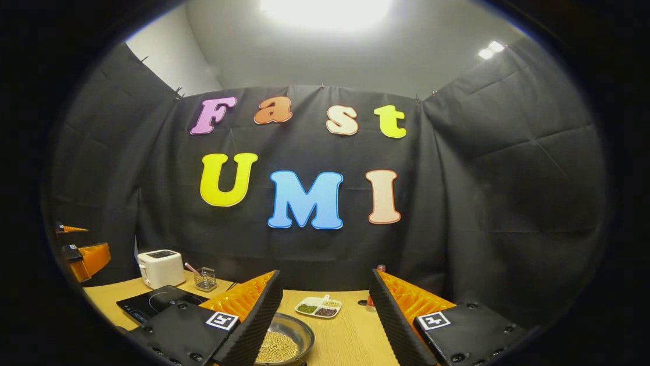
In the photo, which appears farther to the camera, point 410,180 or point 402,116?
point 402,116

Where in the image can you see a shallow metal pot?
(282, 343)

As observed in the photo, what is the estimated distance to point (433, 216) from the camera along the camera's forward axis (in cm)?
83.5

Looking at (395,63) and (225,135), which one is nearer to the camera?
(225,135)

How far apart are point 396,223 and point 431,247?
0.811 feet

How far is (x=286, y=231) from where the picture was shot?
846 mm

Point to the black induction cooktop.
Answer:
[152, 303]

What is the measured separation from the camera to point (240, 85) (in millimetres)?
2095

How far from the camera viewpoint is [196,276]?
1.884ft

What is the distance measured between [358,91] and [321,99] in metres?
0.277

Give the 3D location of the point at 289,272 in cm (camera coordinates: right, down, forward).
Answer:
(-17.4, 48.1, 79.0)

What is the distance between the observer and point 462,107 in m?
0.735

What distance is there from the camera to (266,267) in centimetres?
78.9

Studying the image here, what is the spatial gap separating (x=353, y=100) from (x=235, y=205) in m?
1.007

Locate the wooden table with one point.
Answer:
[350, 347]

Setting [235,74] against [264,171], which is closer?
[264,171]

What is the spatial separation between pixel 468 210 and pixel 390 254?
0.460m

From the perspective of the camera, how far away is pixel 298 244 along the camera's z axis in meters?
0.832

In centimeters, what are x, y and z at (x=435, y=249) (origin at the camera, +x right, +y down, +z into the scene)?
(57.6, 38.2, 79.3)

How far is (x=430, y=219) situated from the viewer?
2.747ft
